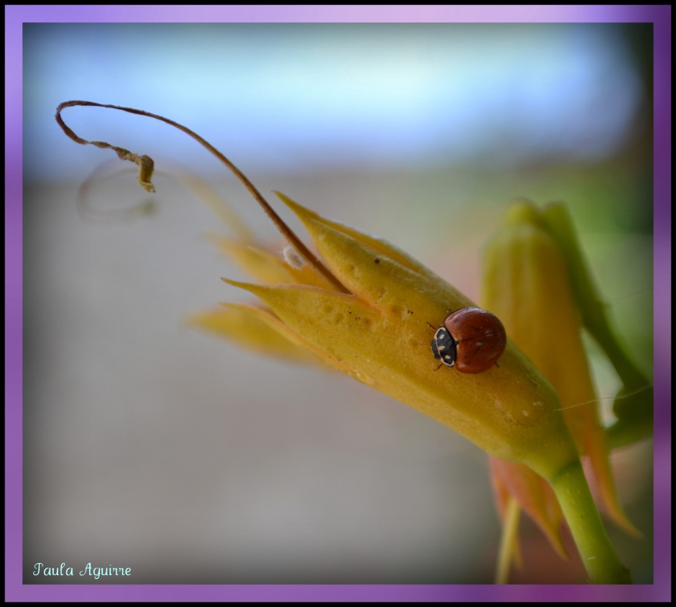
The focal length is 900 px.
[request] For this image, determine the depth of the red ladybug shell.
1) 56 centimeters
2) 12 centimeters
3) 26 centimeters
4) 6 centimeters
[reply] 4
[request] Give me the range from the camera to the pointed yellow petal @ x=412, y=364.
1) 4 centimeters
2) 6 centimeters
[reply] 2
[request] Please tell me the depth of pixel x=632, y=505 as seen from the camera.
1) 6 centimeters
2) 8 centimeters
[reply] 2
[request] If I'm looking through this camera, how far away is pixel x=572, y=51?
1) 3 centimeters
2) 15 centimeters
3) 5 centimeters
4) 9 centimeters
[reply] 4
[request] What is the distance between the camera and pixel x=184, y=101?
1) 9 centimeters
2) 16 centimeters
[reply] 1
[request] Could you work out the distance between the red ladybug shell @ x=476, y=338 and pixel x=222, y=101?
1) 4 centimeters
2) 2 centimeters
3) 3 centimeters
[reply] 1
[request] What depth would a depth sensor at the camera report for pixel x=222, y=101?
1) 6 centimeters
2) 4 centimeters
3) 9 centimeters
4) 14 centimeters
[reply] 3
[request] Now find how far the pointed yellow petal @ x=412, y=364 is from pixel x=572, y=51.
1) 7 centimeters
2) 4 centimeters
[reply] 2
